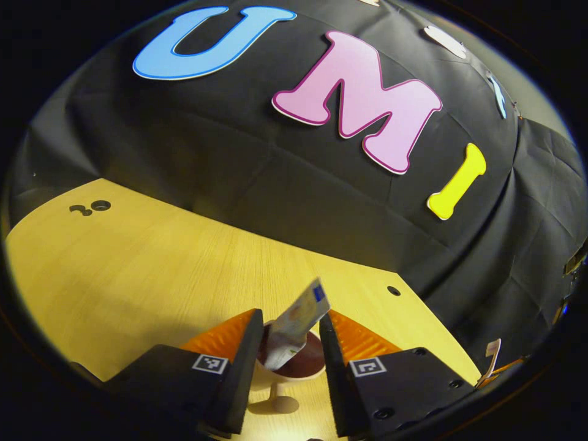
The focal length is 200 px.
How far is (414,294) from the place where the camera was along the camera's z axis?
1.784 feet

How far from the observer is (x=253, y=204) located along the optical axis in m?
0.461

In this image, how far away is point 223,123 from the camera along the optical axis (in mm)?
330

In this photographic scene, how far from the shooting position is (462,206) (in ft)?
1.550

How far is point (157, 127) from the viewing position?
30.5 cm

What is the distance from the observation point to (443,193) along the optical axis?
444mm

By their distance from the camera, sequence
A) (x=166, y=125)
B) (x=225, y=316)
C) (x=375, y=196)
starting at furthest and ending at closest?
(x=375, y=196) > (x=166, y=125) > (x=225, y=316)

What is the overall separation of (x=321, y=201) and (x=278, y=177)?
121mm

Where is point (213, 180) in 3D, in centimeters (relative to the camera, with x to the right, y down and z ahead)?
(-18.2, -10.4, 41.2)

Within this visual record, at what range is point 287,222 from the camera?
1.626 feet

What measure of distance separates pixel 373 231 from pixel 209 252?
0.420 m

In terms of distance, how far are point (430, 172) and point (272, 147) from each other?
0.398 metres

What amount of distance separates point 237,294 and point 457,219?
0.704m

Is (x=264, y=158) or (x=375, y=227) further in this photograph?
(x=375, y=227)

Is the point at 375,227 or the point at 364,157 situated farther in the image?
the point at 375,227

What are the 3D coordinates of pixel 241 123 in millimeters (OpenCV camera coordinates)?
(-104, -218, 335)

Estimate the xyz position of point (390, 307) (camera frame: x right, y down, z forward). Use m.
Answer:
(0.248, 0.252, 0.414)

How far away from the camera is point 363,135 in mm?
362

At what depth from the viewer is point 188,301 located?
23.0 centimetres

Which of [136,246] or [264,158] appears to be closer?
[136,246]

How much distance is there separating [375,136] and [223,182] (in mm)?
355

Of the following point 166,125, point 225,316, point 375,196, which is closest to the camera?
point 225,316

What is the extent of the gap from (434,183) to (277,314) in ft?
1.709
